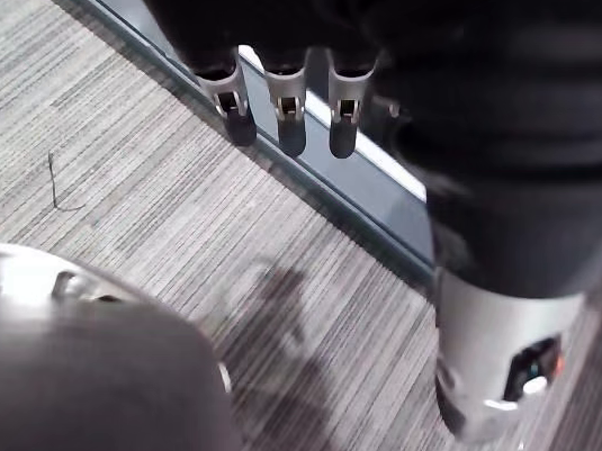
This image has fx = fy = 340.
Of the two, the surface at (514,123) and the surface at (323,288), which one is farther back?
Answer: The surface at (323,288).
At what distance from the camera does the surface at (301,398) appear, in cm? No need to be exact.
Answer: About 53 centimeters.
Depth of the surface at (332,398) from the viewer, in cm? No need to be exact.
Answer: About 53 centimeters.
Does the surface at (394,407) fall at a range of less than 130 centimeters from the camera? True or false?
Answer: True.
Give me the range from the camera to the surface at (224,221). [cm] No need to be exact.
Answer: About 59 centimeters.
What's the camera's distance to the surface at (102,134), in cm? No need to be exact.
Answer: About 61 centimeters.
